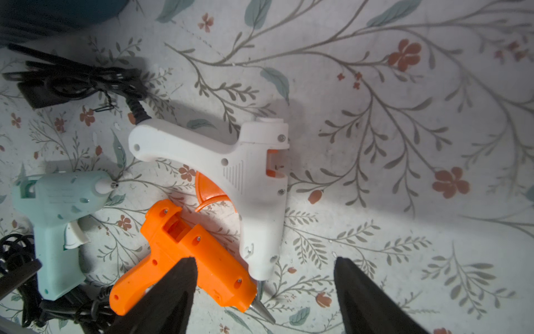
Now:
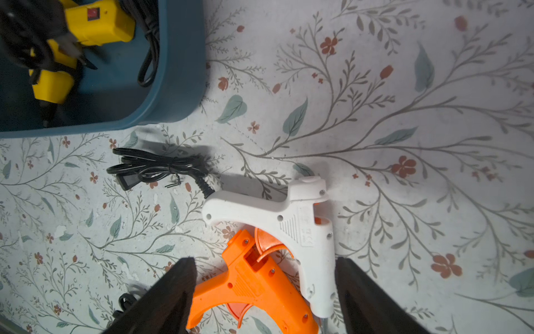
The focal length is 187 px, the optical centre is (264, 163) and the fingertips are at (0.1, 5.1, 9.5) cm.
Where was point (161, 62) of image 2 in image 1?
out of view
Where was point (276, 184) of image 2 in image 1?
[240, 100]
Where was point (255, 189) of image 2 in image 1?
[214, 110]
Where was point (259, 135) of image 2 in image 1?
[214, 34]
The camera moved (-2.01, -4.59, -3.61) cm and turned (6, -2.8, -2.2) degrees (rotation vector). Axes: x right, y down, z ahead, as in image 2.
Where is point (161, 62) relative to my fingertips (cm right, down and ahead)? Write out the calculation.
Same point in image 1: out of view, so can't triangulate
Depth ≈ 12.1 cm
Right of the camera ≈ -6.7 cm
Down from the camera ≈ -6.1 cm
From the fingertips = (right, down, depth) - fingertips = (-6.7, -6.1, 12.1) - (0.1, 5.1, 9.5) = (-6.8, -11.2, 2.6) cm
Between the fingers? no
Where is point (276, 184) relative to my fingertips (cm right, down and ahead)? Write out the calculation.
Same point in image 1: (240, 100)
Lens distortion: small, but non-square pixels can throw off triangulation
Depth ≈ 17.4 cm
Right of the camera ≈ 1.1 cm
Down from the camera ≈ 1.8 cm
From the fingertips = (right, down, depth) - fingertips = (1.1, 1.8, 17.4) - (0.1, 5.1, 9.5) = (1.0, -3.3, 7.9) cm
Between the fingers? no
